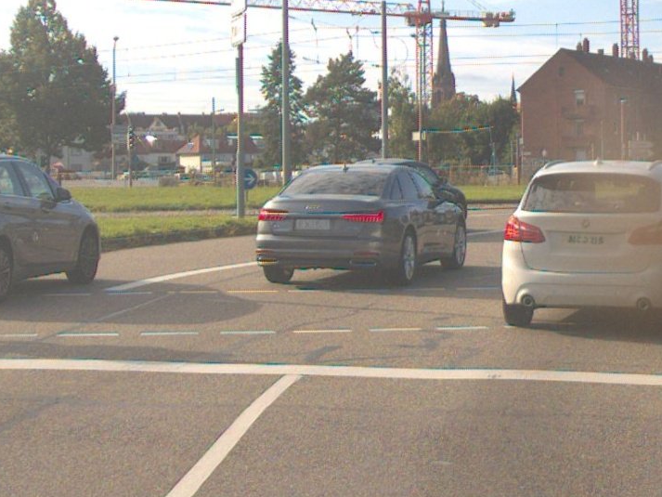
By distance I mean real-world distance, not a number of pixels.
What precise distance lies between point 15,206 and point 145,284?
2.67 meters

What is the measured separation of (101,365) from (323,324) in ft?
11.2

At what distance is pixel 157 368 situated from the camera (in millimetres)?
11352

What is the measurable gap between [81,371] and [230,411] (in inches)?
83.1

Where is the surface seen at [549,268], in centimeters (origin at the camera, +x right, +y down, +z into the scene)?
(197, 18, 1343)

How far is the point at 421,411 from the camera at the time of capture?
30.9 feet

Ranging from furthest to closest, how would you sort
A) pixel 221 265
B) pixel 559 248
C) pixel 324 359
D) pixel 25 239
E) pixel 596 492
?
pixel 221 265
pixel 25 239
pixel 559 248
pixel 324 359
pixel 596 492

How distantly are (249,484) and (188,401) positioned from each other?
2445 millimetres

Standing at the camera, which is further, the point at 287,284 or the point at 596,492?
the point at 287,284

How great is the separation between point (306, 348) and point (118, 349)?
5.03 ft

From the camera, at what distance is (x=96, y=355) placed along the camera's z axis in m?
12.2

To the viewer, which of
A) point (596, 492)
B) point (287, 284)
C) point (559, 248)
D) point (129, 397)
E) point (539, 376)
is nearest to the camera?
point (596, 492)

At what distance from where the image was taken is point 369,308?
1591 centimetres

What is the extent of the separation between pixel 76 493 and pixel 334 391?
125 inches

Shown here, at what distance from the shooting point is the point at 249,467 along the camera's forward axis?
25.4 feet

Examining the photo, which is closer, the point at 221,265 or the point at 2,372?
the point at 2,372

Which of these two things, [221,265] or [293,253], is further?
[221,265]

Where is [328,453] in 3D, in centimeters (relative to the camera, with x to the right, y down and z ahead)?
(-1, 106, 825)

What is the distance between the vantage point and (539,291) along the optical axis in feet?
43.9

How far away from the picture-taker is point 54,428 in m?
8.96

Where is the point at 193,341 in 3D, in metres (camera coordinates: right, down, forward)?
(-1.16, 0.76, 13.10)

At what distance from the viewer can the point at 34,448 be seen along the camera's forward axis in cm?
839

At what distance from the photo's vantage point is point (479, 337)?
1342 cm
